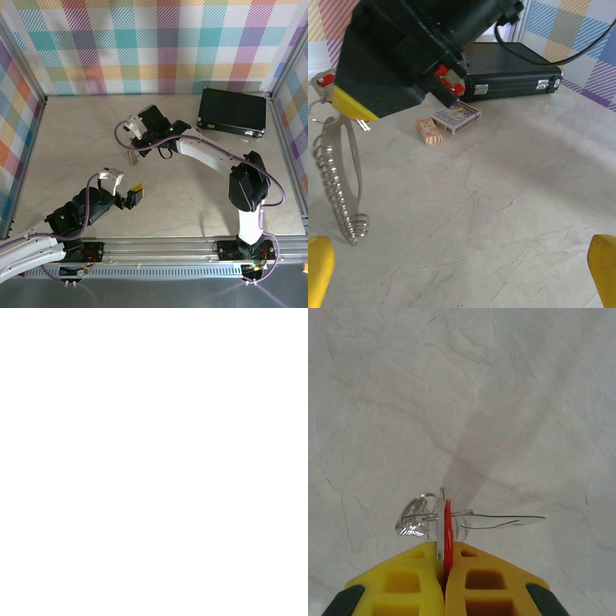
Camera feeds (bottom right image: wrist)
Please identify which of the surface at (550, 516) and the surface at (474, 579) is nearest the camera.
Should be the surface at (474, 579).
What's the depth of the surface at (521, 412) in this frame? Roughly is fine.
Depth: 30cm.
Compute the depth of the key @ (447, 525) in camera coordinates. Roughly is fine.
Maybe 8cm.
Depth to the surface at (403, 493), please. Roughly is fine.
26cm.
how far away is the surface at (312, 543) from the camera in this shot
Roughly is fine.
The surface at (312, 543) sits about 25cm away.
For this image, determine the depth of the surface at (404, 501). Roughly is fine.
Somewhere near 26cm.
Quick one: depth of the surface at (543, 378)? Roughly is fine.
Estimated at 31cm.
